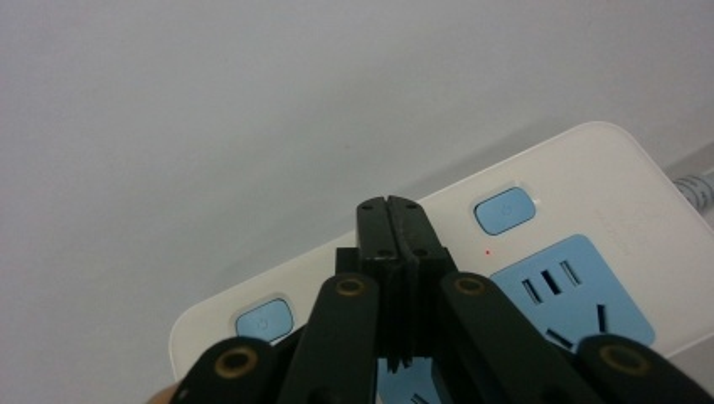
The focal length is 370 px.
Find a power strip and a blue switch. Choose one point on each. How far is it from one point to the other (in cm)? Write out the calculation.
Power strip: pixel (590, 194), depth ≈ 11.6 cm
Blue switch: pixel (504, 209), depth ≈ 11.7 cm
Offset across the image ≈ 2.7 cm
Depth offset = 11.7 − 11.6 = 0.1 cm
Total distance = √(offset across the image² + depth offset²) = √(2.7² + 0.1²) = 2.7 cm
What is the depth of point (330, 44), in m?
0.186
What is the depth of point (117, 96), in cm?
19.1
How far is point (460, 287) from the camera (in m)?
0.071
